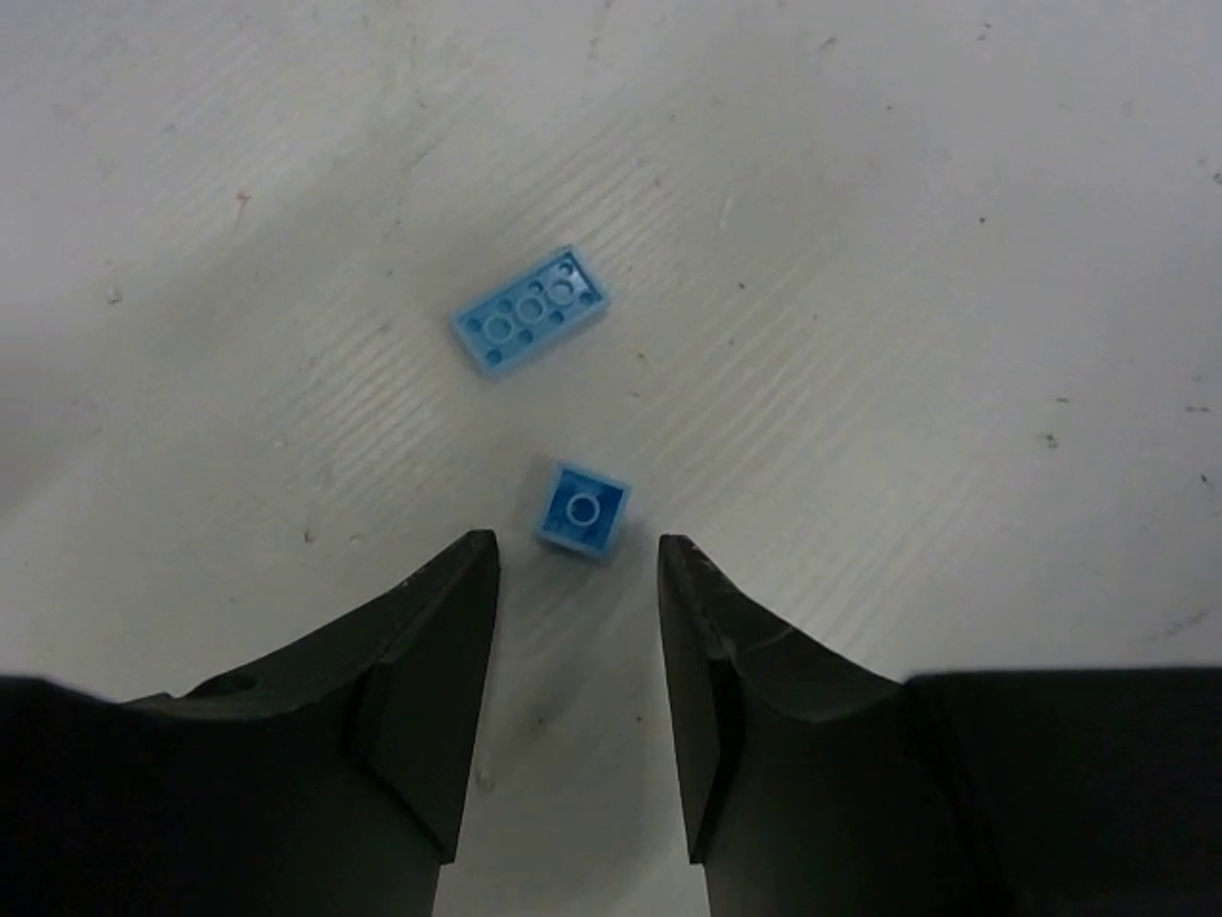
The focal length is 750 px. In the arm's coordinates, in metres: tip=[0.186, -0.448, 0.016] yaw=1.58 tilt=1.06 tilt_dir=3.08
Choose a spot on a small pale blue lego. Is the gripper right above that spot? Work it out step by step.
Small pale blue lego: at (583, 514)
Where the gripper would land: (583, 551)
Error right in the image ~ 0.000 m
Error up in the image ~ 0.008 m
Image right, in the arm's axes = (cos(yaw), sin(yaw)) = (cos(1.58), sin(1.58)) = (-0.009, 1.000)
Image up, in the arm's axes = (-sin(yaw), cos(yaw)) = (-1.000, -0.009)
Move = error right * image right + error up * image up = 0.000 * (-0.009, 1.000) + 0.008 * (-1.000, -0.009) = (-0.008, 0.000) m
Target = tip + move = (0.186, -0.448) + (-0.008, 0.000) = (0.178, -0.448) m
Length of the move = sqrt((-0.008)**2 + 0.000**2) = 0.008 m
Lined up (within 0.02 m)? 0.008 < 0.02, so yes
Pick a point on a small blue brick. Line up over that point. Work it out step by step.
Small blue brick: at (541, 306)
Where the gripper would land: (583, 551)
Error right in the image ~ -0.010 m
Error up in the image ~ 0.052 m
Image right, in the arm's axes = (cos(yaw), sin(yaw)) = (cos(1.58), sin(1.58)) = (-0.009, 1.000)
Image up, in the arm's axes = (-sin(yaw), cos(yaw)) = (-1.000, -0.009)
Move = error right * image right + error up * image up = -0.010 * (-0.009, 1.000) + 0.052 * (-1.000, -0.009) = (-0.052, -0.010) m
Target = tip + move = (0.186, -0.448) + (-0.052, -0.010) = (0.134, -0.458) m
Length of the move = sqrt((-0.052)**2 + (-0.010)**2) = 0.053 m
Lined up already (within 0.02 m)? 0.053 >= 0.02, so no
